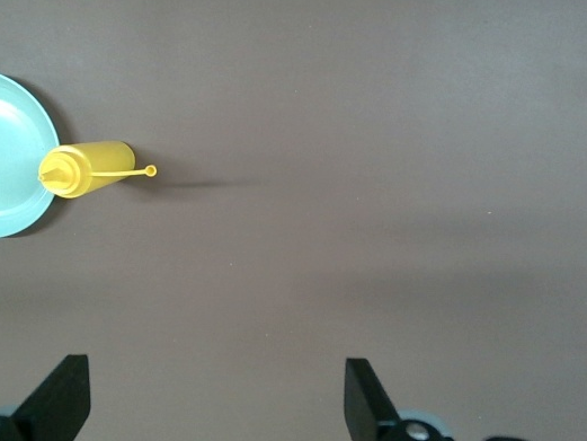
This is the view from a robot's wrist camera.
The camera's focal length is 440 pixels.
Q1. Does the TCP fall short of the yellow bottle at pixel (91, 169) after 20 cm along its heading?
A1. Yes

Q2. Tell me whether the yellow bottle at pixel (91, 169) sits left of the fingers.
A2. Yes

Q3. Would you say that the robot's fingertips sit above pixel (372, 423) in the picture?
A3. Yes

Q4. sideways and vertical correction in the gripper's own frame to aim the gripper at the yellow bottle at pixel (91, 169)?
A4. Left 13.1 cm, up 6.7 cm

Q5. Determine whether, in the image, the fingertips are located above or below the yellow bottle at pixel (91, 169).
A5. Below

